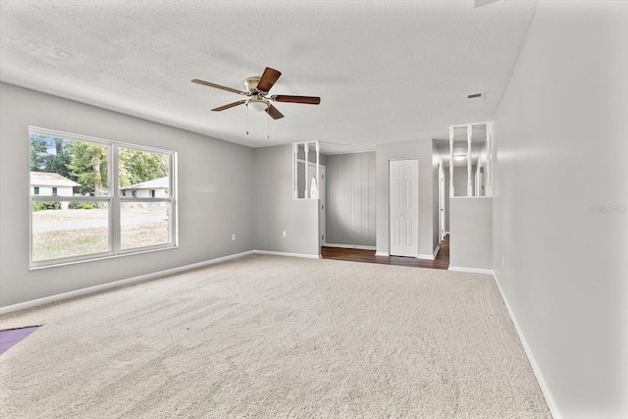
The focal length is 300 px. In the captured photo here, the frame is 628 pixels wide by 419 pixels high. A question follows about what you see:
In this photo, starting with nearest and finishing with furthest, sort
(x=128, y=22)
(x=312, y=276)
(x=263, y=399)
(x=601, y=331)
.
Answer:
(x=601, y=331) → (x=263, y=399) → (x=128, y=22) → (x=312, y=276)

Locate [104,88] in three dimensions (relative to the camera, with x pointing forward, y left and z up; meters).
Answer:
(3.35, 2.33, 1.34)

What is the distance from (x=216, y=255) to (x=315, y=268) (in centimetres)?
207

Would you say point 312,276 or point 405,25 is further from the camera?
point 312,276

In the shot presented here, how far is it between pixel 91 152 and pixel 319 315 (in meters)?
3.68

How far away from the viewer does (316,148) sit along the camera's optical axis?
664cm

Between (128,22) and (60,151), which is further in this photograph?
(60,151)

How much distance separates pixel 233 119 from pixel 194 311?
2784 millimetres

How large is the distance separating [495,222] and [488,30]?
2.89 metres

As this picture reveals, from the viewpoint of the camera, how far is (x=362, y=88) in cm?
339

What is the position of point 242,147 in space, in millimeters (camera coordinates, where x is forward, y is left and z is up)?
(6645, 1570, 1364)

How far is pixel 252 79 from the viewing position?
116 inches

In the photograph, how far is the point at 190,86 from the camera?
3.30 meters

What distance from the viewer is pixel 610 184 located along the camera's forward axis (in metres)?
1.05

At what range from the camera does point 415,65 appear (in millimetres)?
2811

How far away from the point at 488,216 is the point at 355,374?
3857 mm

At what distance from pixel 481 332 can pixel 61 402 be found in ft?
9.99

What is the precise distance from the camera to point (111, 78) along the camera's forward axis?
307 centimetres

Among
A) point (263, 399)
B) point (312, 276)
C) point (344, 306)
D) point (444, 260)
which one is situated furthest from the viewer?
point (444, 260)

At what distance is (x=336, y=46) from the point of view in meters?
2.47

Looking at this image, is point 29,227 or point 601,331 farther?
point 29,227

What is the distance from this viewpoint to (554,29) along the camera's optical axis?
161 cm

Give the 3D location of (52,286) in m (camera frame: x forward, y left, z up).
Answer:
(3.56, 3.10, -0.91)
